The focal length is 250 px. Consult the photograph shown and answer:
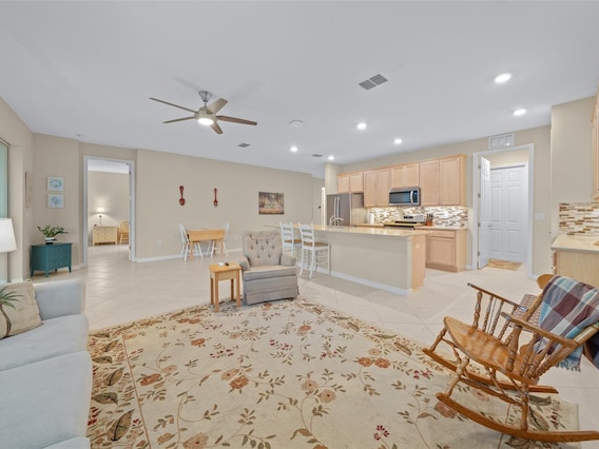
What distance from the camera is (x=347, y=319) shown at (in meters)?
2.78

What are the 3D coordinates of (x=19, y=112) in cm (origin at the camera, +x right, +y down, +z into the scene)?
(-440, -176, 398)

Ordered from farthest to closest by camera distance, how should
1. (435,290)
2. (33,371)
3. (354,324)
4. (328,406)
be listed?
(435,290) > (354,324) > (328,406) > (33,371)

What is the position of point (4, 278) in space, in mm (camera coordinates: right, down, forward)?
(-4470, 828, 3847)

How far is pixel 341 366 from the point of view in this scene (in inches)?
77.3

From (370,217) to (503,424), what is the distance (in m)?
6.09

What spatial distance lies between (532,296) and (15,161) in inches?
284

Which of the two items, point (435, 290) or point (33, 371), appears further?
point (435, 290)

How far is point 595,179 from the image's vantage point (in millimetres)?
2888

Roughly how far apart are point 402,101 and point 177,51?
281 cm

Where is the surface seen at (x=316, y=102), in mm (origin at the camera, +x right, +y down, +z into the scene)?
(253, -1730, 3543)

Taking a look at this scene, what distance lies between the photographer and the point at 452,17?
1.97 metres

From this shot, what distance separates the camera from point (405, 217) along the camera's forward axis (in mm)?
6026

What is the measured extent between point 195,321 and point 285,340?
3.54 feet

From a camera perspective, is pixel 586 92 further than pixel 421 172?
No

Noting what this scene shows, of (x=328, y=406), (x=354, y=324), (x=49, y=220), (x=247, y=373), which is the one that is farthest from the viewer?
(x=49, y=220)

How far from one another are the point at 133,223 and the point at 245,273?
14.7 feet

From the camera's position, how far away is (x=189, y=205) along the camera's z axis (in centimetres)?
699

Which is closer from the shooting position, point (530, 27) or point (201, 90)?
point (530, 27)

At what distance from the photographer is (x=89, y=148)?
570 centimetres

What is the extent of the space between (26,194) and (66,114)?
1726 mm

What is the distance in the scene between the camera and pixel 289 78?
291 cm

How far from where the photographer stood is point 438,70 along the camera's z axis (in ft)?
8.81
